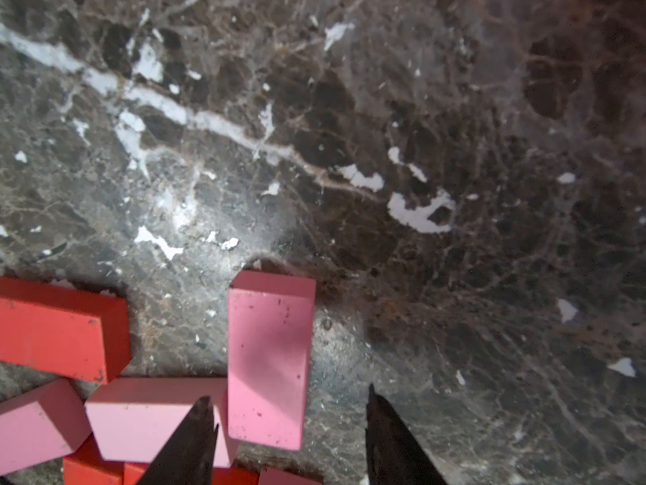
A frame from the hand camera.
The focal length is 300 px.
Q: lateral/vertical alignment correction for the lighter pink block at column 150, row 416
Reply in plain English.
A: The lateral and vertical move bringing the gripper in line with the lighter pink block at column 150, row 416 is 5.6 cm left and 2.7 cm down.
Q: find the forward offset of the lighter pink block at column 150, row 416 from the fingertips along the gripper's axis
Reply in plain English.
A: In the pointing direction, the distance still to close between the jaws and the lighter pink block at column 150, row 416 is 1.6 cm.
